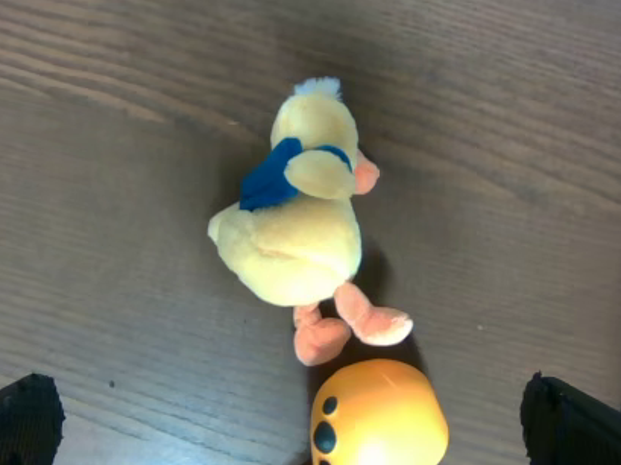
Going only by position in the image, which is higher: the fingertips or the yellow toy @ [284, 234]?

the yellow toy @ [284, 234]

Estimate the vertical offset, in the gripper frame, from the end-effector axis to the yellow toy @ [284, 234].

down 3.1 cm

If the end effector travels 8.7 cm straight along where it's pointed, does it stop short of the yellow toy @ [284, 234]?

yes

